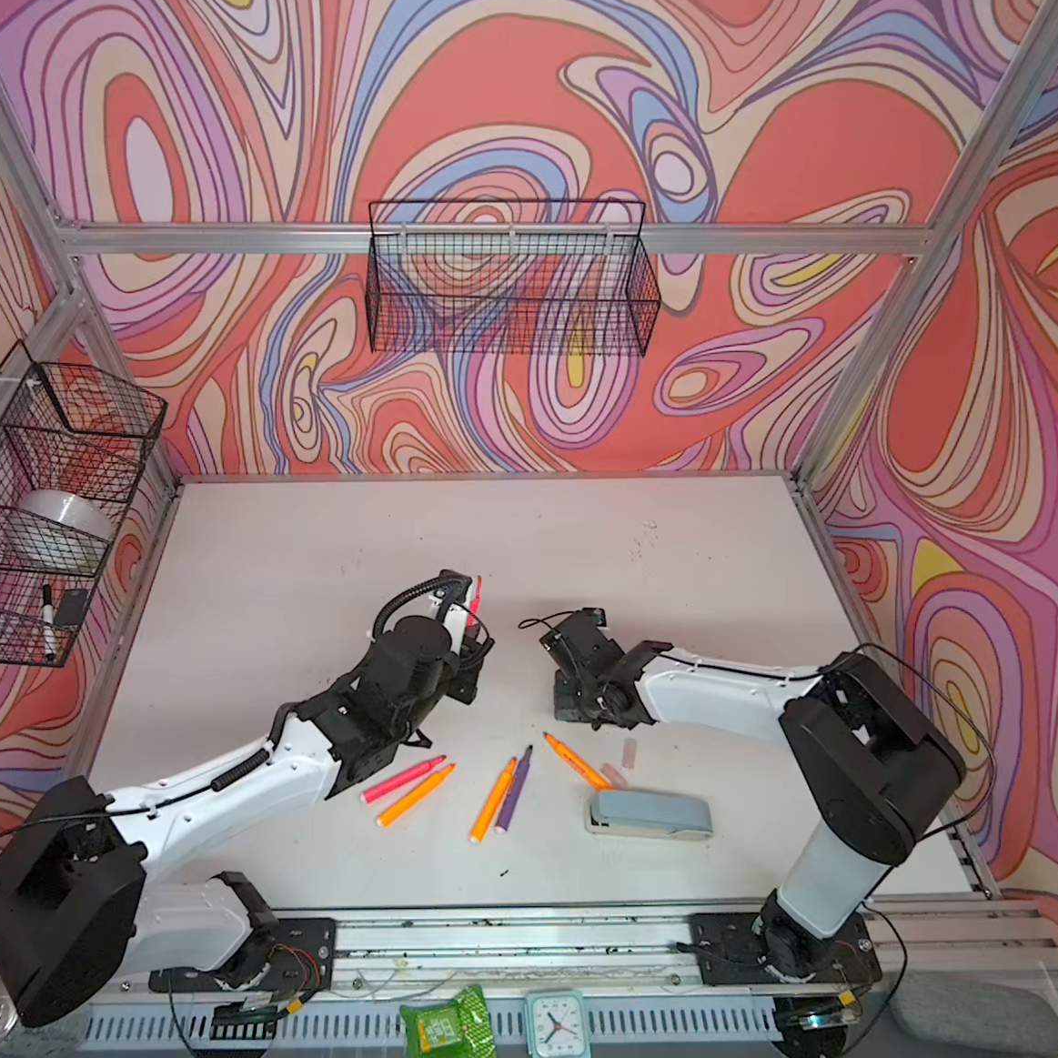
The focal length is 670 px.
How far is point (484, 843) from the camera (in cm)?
82.3
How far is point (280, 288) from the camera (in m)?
1.001
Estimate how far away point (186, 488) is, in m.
1.239
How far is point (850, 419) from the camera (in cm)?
116.6
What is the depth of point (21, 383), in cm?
80.1
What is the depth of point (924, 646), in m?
0.970
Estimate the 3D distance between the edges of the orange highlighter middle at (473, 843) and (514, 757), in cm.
12.0
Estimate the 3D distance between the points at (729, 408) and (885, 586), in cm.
38.7
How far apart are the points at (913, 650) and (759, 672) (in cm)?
60.3
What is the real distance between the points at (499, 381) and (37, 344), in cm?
67.4
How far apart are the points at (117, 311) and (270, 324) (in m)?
0.225
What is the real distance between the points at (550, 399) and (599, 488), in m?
0.190
